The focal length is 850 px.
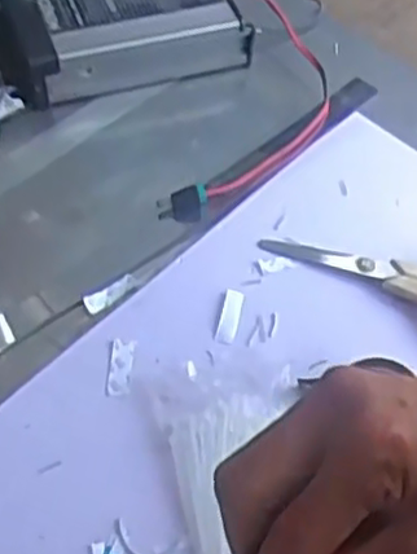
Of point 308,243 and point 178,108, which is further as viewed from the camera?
point 178,108

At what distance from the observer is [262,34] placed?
726mm

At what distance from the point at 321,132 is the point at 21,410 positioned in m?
0.306

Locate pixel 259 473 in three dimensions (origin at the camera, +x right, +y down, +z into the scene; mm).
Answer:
(18, 68, 291)

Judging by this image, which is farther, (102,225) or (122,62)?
(122,62)

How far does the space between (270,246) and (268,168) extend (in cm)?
7.0

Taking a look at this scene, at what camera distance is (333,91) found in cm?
66.6

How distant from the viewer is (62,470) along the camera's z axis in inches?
19.30

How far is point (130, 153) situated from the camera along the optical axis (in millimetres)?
659

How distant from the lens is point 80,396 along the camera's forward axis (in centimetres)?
51.9

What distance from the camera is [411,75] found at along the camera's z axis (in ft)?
2.257

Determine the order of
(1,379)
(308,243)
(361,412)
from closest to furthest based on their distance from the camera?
(361,412), (1,379), (308,243)

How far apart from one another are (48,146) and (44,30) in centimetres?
8.7

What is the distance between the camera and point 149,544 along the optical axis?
0.465 m

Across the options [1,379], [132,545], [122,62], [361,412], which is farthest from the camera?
[122,62]

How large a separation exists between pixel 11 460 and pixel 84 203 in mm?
202

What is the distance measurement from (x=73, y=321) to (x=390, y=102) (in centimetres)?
30.5

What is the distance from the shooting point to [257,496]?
0.292 m

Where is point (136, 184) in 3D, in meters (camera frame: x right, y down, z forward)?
(-0.053, -0.068, 0.630)

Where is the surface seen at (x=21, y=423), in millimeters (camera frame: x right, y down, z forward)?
(-110, 87, 508)

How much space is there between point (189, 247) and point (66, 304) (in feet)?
0.302

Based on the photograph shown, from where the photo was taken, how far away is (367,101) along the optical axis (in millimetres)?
660
